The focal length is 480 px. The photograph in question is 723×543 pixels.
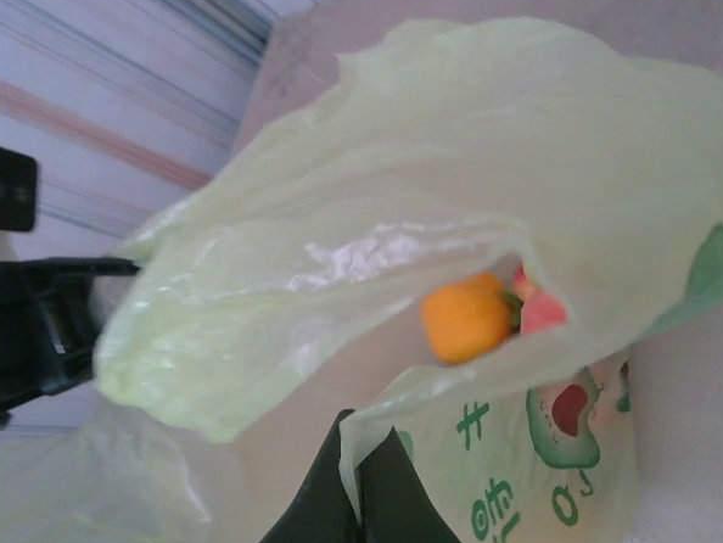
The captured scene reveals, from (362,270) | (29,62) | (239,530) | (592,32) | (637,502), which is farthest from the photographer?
(29,62)

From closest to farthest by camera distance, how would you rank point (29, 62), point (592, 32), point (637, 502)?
point (637, 502) < point (592, 32) < point (29, 62)

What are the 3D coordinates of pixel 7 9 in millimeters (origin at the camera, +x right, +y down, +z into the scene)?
(-421, -312, 564)

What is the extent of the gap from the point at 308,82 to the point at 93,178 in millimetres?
327

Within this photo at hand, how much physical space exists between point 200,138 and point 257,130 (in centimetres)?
12.5

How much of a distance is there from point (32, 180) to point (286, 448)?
33.7 centimetres

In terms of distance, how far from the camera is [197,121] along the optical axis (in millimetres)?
743

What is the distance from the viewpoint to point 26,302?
8.93 inches

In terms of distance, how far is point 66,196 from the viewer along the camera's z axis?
640mm

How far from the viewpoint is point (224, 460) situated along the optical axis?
0.532 m

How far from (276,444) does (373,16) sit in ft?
1.639

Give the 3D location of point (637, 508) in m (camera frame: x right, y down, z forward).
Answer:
(0.158, 0.136, 0.273)

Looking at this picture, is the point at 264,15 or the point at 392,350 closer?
the point at 392,350

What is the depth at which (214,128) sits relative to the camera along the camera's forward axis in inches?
30.06

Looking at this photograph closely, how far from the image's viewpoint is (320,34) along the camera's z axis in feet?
2.098

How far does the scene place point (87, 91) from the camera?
2.080 feet

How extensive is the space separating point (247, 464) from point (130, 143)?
0.476 meters

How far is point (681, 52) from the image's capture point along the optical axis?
32.1cm

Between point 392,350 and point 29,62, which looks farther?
point 29,62

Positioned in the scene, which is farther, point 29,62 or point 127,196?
point 127,196

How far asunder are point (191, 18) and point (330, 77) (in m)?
0.275

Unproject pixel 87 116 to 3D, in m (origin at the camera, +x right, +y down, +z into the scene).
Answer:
(-0.370, -0.209, 0.639)

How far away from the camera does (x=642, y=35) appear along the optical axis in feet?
1.132
